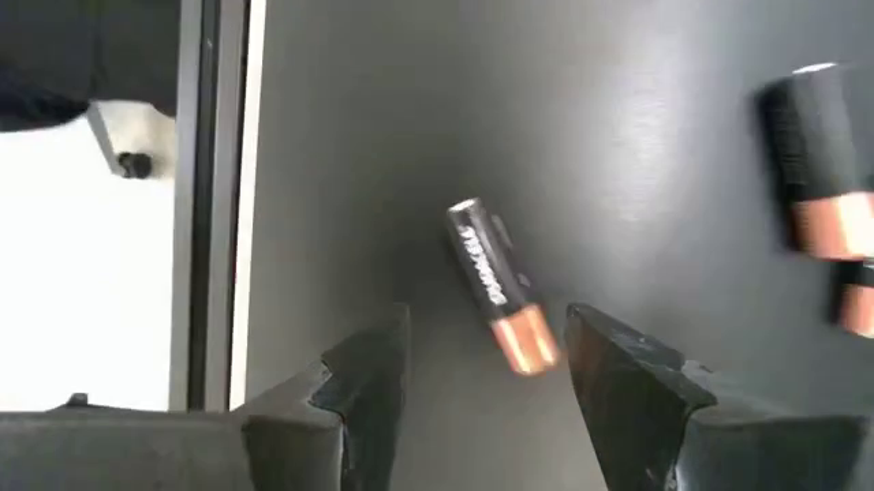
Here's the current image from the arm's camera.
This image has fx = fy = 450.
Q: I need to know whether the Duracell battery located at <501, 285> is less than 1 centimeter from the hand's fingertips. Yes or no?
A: no
